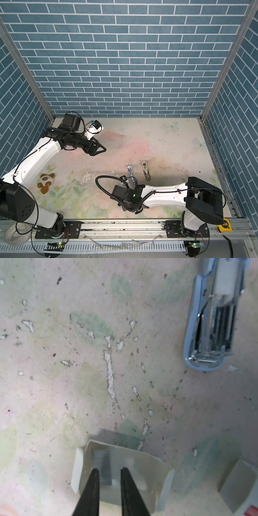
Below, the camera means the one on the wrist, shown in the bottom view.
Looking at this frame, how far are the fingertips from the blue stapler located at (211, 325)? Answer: The blue stapler located at (211, 325) is 4.4 inches away.
